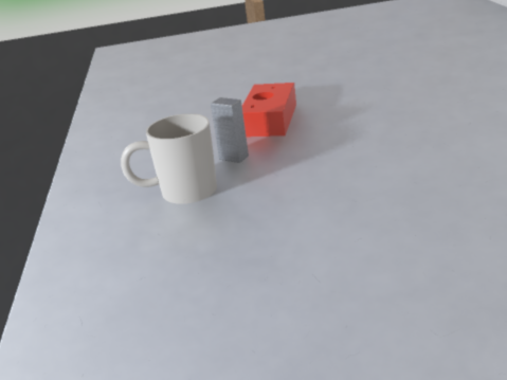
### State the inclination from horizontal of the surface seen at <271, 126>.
90 deg

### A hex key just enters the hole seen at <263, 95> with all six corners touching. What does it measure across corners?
3.2 cm

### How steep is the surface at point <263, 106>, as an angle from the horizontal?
1 deg

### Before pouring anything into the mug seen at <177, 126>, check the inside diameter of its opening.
7.0 cm

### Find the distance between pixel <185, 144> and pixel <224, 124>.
11.0 cm

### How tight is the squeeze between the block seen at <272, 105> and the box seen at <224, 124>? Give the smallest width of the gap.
5.1 cm

